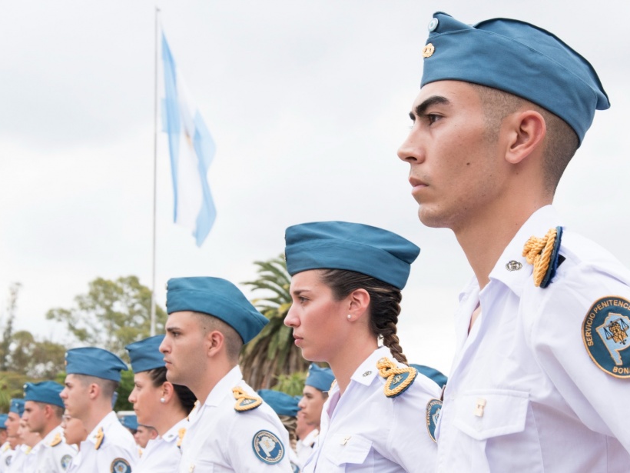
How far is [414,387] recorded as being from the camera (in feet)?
12.8

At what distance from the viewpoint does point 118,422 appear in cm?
824

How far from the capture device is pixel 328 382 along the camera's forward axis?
10765 millimetres

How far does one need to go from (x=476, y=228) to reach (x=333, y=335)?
6.75ft

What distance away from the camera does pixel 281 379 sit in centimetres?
3019

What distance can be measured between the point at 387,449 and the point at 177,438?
2817 millimetres

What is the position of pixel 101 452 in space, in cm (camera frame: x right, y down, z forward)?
(-193, 195, 771)

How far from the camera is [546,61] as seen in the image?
2.20 meters

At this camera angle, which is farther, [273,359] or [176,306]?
[273,359]

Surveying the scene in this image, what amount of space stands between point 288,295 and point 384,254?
95.7ft

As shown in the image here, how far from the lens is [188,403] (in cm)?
668

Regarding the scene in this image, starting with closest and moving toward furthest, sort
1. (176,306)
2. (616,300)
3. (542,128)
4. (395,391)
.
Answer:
1. (616,300)
2. (542,128)
3. (395,391)
4. (176,306)

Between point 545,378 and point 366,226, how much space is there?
265 cm

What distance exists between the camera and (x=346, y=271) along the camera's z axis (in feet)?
14.1

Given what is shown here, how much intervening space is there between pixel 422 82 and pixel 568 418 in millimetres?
1013

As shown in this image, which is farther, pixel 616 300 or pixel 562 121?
pixel 562 121

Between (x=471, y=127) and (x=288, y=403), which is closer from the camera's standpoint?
(x=471, y=127)

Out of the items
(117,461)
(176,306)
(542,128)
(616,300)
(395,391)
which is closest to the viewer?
(616,300)

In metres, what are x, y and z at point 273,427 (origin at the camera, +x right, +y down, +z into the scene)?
(-0.24, 1.11, 4.97)

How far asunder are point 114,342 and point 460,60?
184 feet

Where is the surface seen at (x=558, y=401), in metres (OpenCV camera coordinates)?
(0.52, 0.35, 1.83)

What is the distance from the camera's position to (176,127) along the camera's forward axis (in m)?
22.9

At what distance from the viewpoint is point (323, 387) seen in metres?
10.8
